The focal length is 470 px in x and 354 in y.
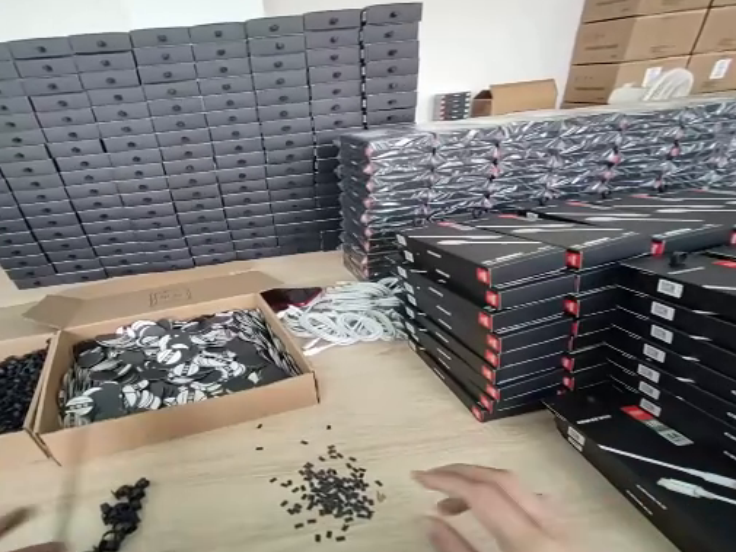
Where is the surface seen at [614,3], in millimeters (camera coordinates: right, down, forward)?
(1111, -1696, 2601)

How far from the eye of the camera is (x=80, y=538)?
34.9 centimetres

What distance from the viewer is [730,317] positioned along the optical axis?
1.328 ft

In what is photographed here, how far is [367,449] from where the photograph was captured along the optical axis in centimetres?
48.5

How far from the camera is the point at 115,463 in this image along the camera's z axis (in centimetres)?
43.5

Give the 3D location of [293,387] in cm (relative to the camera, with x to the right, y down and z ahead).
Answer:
(-9.1, 17.8, 53.9)

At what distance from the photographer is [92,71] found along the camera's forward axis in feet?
2.42

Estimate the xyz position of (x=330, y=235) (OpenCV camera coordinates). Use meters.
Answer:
(-0.091, -0.118, 1.054)

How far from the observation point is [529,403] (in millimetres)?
516

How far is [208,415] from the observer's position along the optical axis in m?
0.50

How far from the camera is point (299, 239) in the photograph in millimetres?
1040

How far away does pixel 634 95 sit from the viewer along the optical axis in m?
2.47

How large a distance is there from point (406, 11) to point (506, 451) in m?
0.89
